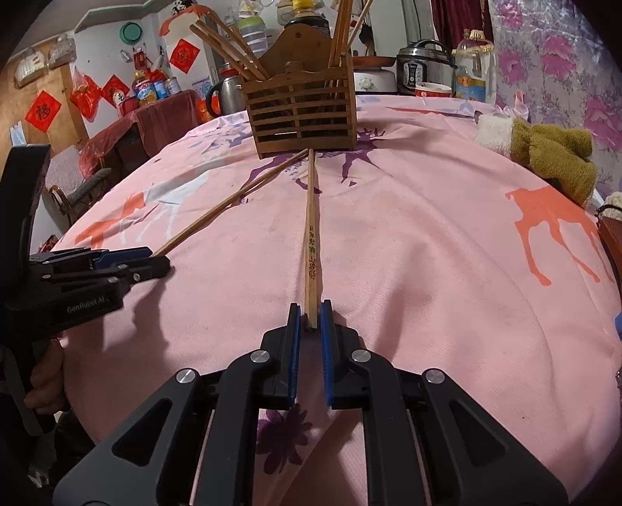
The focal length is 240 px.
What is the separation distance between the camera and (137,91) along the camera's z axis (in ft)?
3.837

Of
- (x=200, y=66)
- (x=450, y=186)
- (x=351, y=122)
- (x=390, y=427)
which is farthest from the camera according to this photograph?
(x=200, y=66)

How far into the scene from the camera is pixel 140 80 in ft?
3.781

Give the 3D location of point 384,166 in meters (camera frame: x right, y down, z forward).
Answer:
(0.077, -0.088, 0.236)

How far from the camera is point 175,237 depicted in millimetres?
203

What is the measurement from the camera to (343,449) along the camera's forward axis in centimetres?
7.0

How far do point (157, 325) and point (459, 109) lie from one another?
2.366 feet

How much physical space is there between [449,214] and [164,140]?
2.022 meters

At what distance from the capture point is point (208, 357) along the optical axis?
11.2cm

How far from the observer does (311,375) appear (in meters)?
0.098

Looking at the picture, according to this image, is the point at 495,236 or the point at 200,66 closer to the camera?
the point at 495,236

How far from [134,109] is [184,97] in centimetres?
57.0

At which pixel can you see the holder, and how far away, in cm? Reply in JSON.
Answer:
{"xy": [303, 113], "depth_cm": 27.2}

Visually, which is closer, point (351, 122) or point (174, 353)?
point (174, 353)

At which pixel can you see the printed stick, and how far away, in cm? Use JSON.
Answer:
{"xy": [312, 249], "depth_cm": 15.9}

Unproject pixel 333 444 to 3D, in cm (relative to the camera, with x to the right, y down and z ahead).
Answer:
(0.9, 7.8, 7.2)

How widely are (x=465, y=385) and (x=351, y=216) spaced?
0.142 metres

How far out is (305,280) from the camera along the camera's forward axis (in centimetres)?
14.2

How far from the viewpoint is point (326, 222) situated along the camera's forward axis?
0.182m
